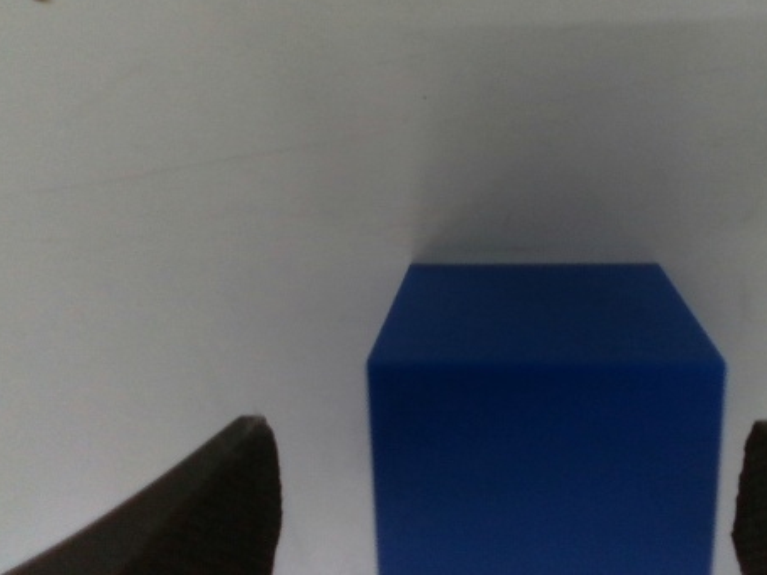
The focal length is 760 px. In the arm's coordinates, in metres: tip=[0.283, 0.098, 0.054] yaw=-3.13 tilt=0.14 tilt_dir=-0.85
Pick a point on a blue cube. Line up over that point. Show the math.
Blue cube: pixel (543, 410)
Going straight down, the gripper lands at: (509, 473)
Offset right in the image ≈ 0.005 m
Offset up in the image ≈ 0.011 m
Image right, in the arm's axes = (cos(yaw), sin(yaw)) = (cos(-3.13), sin(-3.13)) = (-1.000, -0.012)
Image up, in the arm's axes = (-sin(yaw), cos(yaw)) = (0.012, -1.000)
Move = offset right × image right + offset up × image up = 0.005 × (-1.000, -0.012) + 0.011 × (0.012, -1.000) = (-0.005, -0.011) m
Target = tip + move = (0.283, 0.098) + (-0.005, -0.011) = (0.278, 0.087) m
Distance to move = √((-0.005)² + (-0.011)²) = 0.012 m
Already lined up (within 0.02 m)? 0.012 < 0.02, so yes
